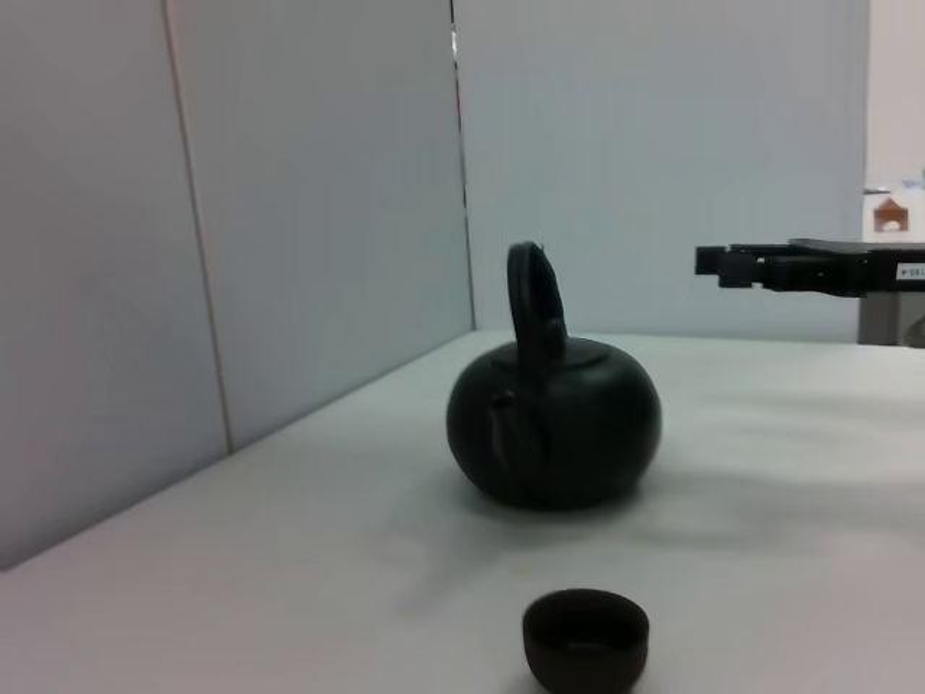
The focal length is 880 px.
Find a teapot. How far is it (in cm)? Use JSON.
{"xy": [554, 415], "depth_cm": 49.1}
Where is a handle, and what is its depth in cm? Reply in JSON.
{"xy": [535, 297], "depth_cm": 51.3}
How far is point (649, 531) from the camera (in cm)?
49.2
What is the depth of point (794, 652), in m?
0.375
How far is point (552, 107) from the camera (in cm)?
90.9
